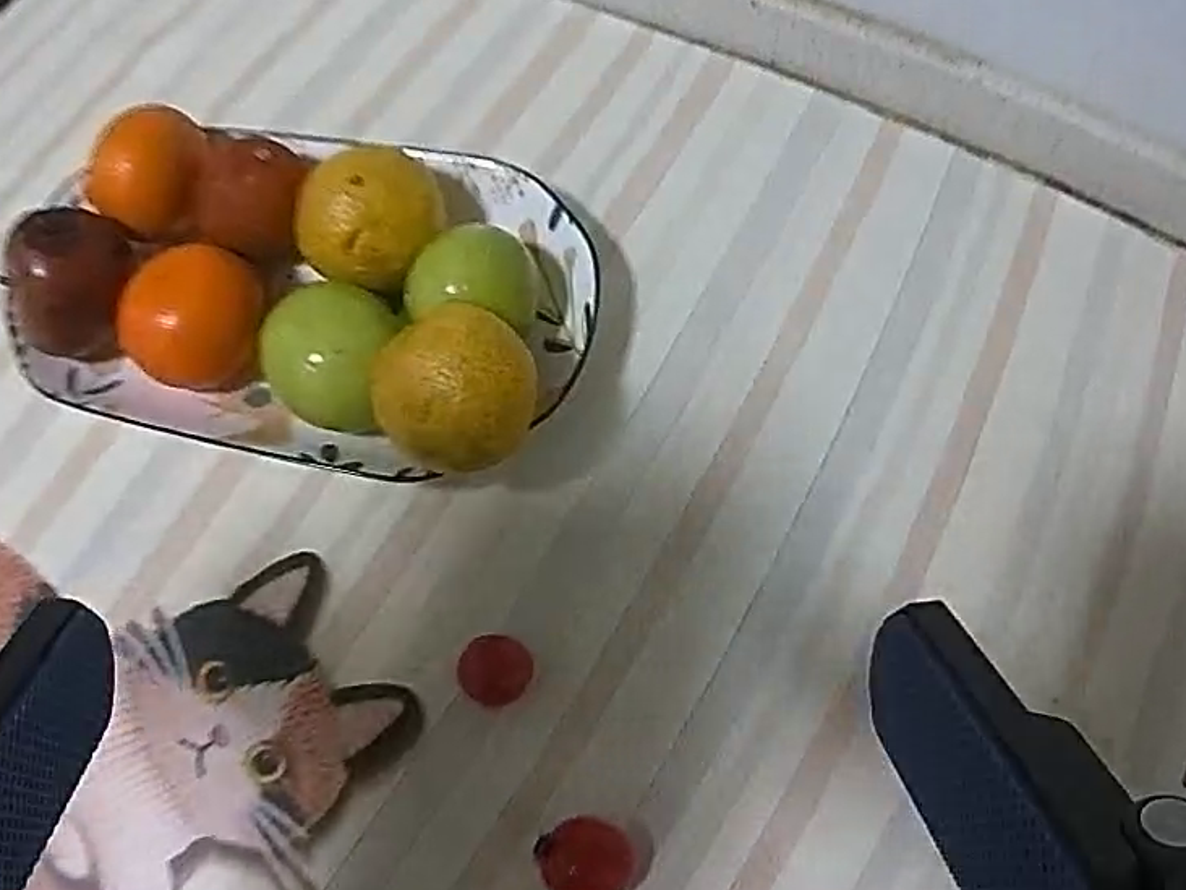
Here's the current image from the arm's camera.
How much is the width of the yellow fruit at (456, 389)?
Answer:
approximately 5.7 centimetres
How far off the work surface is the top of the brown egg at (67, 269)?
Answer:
approximately 7.2 centimetres
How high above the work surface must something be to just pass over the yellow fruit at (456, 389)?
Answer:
approximately 8.1 centimetres
